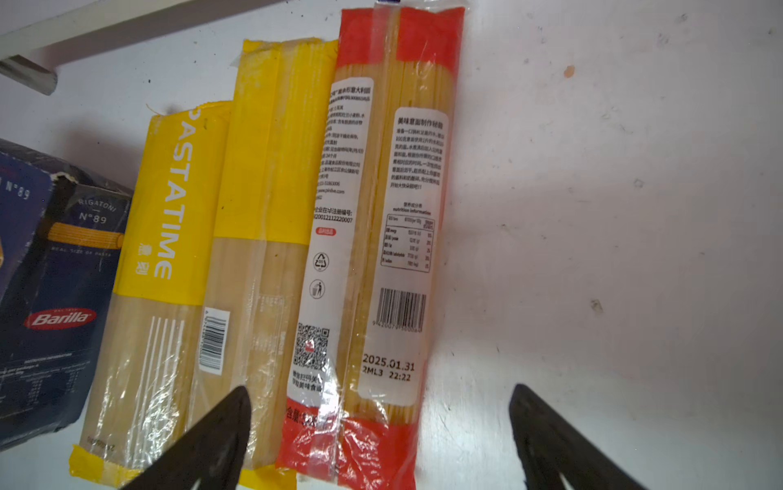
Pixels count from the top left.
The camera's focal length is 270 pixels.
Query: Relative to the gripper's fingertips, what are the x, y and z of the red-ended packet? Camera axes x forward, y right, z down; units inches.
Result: (2.5, -0.2, -0.6)
